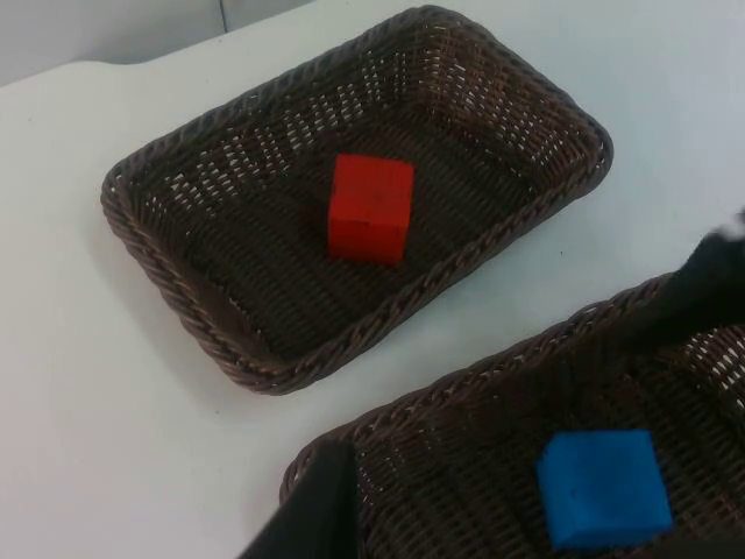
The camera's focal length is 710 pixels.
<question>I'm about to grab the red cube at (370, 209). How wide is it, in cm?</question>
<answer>5.0 centimeters</answer>
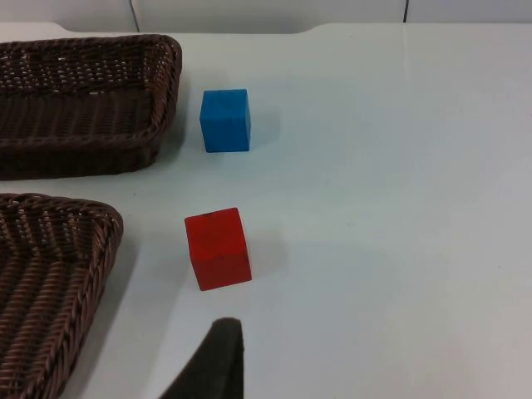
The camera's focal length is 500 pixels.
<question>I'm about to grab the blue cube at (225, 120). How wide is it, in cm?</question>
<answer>5.3 centimeters</answer>
